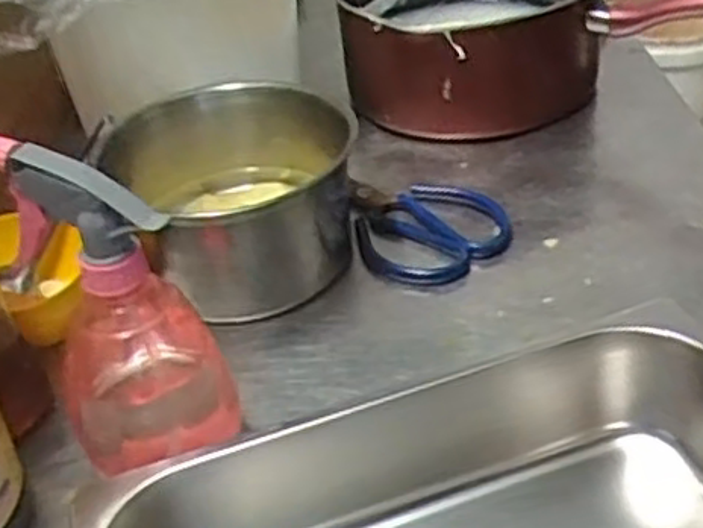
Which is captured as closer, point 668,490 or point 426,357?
point 668,490

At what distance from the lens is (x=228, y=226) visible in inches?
22.27

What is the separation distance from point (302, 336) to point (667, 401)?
0.228 m

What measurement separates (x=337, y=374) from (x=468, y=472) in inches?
4.59

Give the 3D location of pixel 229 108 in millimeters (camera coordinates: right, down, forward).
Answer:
(-90, -115, 702)

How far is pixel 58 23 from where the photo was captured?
2.146 ft

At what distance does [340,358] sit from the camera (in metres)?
0.584

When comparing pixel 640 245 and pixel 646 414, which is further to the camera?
pixel 640 245

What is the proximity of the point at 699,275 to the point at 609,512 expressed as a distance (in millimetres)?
195

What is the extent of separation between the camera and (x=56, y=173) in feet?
1.422

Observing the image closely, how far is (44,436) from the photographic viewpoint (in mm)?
562

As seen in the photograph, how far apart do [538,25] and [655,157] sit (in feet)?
0.437

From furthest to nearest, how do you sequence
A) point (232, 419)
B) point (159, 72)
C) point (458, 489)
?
point (159, 72) → point (232, 419) → point (458, 489)

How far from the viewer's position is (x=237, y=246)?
1.898 ft

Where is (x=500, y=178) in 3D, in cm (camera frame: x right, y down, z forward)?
(11.4, -6.5, 72.6)

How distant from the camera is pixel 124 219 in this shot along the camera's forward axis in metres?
0.436

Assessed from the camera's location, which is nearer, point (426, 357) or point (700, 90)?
point (426, 357)

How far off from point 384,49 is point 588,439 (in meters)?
0.383

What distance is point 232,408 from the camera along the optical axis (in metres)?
0.541

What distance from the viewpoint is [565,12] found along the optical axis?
71.7cm

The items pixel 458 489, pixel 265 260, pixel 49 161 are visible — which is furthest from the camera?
pixel 265 260

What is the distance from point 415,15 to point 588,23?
9.43 inches

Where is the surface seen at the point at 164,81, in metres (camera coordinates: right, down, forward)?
(-0.138, -0.135, 0.699)
